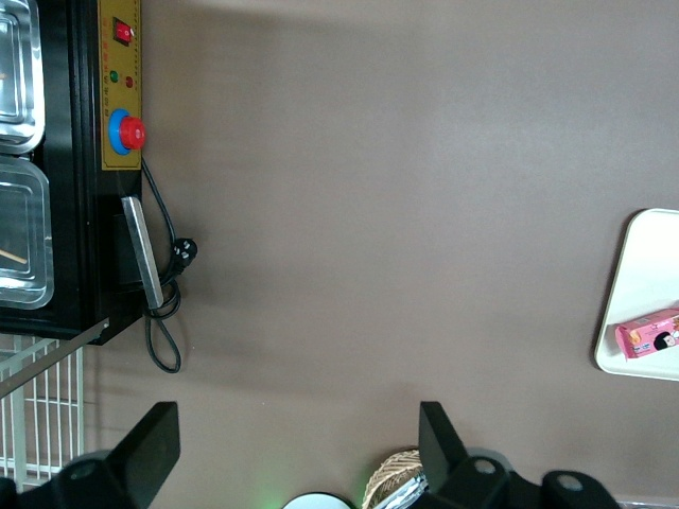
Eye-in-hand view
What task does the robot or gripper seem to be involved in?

Handling a small packaged item

depth from camera for the spot at pixel (522, 258)
Give it in millimeters. Answer in a sentence.

Looking through the camera, the spot at pixel (522, 258) is about 598 mm away.

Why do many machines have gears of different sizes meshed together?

Gears of different sizes change the speed and turning force passed from one shaft to another.

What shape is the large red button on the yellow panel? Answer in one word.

Round

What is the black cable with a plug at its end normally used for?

Connecting a device to electrical power

Given the spot at pixel (102, 88) and the spot at pixel (458, 300), return the one farther from the camera. Answer in a sentence.

Comparing the spot at pixel (458, 300) and the spot at pixel (102, 88), the more distant object is the spot at pixel (458, 300).

is the cream tray at (642, 276) closer than 800 mm to the camera
Reply YES or NO.

YES.

